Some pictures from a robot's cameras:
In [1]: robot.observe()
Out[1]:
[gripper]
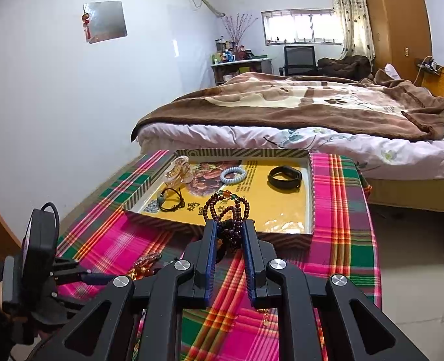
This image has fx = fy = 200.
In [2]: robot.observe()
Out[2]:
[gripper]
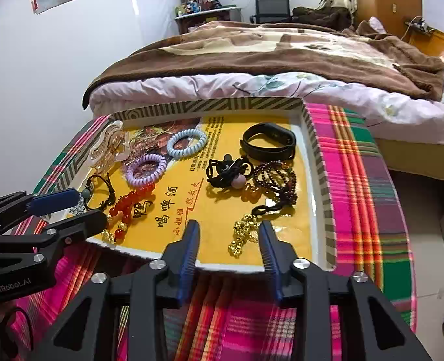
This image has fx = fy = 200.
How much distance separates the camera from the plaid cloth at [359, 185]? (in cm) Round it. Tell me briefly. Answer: That's 18 cm.
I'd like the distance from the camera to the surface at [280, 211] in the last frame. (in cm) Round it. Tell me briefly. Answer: That's 18 cm.
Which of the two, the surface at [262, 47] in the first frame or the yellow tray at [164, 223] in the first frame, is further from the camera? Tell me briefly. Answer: It's the surface at [262, 47] in the first frame.
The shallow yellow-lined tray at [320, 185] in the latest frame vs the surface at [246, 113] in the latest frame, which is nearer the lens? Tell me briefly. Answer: The shallow yellow-lined tray at [320, 185] in the latest frame sits closer.
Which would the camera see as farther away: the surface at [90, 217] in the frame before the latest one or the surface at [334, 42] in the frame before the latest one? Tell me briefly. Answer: The surface at [334, 42] in the frame before the latest one is the farther one.
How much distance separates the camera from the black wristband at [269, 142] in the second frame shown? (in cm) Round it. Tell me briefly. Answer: Its depth is about 24 cm.
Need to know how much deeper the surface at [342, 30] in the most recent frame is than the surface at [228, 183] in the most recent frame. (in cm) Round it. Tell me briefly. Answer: My estimate is 100 cm.
